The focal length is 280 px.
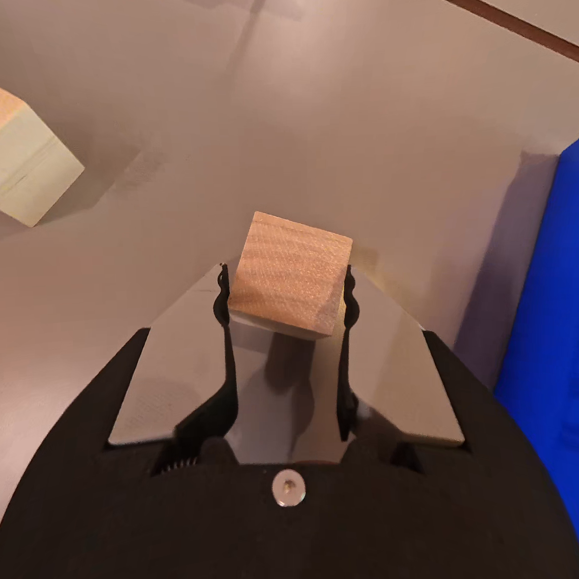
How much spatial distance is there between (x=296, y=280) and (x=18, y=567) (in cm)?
11.2

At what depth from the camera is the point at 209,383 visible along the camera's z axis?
0.238ft

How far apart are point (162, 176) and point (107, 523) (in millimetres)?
196

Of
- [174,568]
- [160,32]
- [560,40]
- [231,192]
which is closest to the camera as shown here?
[174,568]

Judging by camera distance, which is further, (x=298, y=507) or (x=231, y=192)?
(x=231, y=192)

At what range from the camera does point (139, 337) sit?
87 millimetres

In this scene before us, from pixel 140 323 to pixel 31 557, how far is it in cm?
13.6

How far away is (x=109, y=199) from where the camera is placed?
184 mm

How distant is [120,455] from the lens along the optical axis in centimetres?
5.7

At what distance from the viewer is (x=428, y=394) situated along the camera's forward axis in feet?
0.23

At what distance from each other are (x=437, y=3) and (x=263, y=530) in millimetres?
393

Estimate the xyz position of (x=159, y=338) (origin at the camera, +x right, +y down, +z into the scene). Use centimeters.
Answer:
(-4.0, 1.5, 8.7)

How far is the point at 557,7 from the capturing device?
277 millimetres

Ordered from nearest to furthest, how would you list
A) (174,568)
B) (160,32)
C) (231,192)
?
(174,568)
(231,192)
(160,32)

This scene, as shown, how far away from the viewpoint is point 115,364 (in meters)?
0.08

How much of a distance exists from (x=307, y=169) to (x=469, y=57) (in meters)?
0.19

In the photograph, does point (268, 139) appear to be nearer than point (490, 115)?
Yes

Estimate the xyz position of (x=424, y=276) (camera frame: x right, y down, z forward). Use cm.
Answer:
(9.3, -0.9, 19.7)

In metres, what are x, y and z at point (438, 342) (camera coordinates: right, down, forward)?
(0.046, 0.017, 0.088)

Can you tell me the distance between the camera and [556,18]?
0.27 metres

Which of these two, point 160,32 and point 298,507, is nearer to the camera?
point 298,507

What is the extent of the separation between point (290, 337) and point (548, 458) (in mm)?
136

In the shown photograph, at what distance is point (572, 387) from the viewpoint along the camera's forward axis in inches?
5.30
